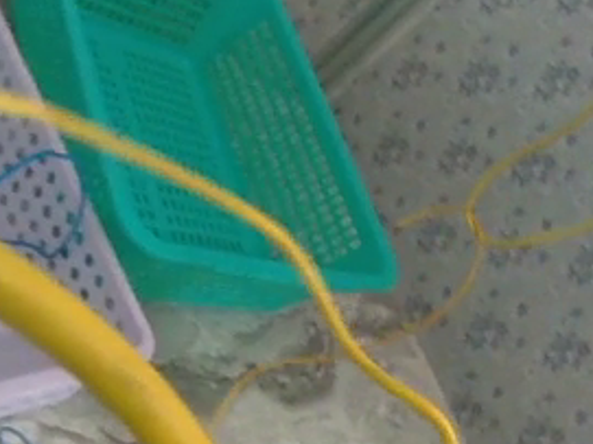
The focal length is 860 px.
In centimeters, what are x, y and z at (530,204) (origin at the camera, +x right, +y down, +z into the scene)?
(23.2, -1.7, 86.0)

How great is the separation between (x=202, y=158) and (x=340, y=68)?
0.315m

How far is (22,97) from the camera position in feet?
1.744

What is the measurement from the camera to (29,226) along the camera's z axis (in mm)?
529

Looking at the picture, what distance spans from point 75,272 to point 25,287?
1.583ft

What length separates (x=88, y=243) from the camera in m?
0.499

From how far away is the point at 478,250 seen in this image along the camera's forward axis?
894 millimetres

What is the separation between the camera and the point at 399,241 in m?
0.956

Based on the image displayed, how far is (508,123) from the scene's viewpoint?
0.883 meters

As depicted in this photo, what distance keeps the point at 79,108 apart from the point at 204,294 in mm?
158

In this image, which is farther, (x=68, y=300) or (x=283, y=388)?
(x=283, y=388)

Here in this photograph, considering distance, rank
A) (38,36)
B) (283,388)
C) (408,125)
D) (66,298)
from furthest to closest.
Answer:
(408,125), (283,388), (38,36), (66,298)

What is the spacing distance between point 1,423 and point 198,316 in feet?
0.633

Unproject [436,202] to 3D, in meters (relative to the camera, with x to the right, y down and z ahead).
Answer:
(0.150, -0.021, 0.931)

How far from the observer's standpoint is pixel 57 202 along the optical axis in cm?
51.4

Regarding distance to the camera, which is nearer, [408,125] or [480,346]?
[480,346]

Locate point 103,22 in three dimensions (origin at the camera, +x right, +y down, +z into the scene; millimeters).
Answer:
(-171, -176, 758)

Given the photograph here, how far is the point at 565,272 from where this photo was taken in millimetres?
830

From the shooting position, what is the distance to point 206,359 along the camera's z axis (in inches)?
24.54

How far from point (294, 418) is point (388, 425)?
0.113 metres

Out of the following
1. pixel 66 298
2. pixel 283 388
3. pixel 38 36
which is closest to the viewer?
pixel 66 298

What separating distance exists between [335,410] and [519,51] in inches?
16.64

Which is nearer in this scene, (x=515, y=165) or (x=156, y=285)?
(x=156, y=285)
